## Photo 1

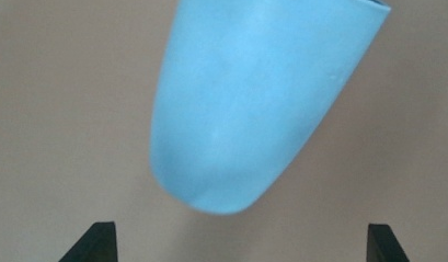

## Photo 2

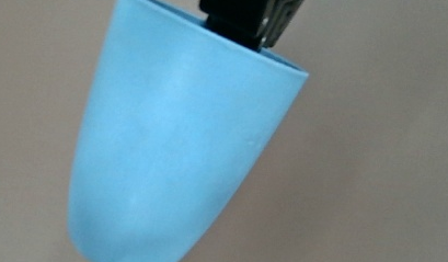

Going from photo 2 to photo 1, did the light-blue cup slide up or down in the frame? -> Up.
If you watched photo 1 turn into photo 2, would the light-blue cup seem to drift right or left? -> Left.
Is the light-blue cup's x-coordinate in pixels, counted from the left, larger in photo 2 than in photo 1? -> No.
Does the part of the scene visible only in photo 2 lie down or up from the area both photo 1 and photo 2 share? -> Up.
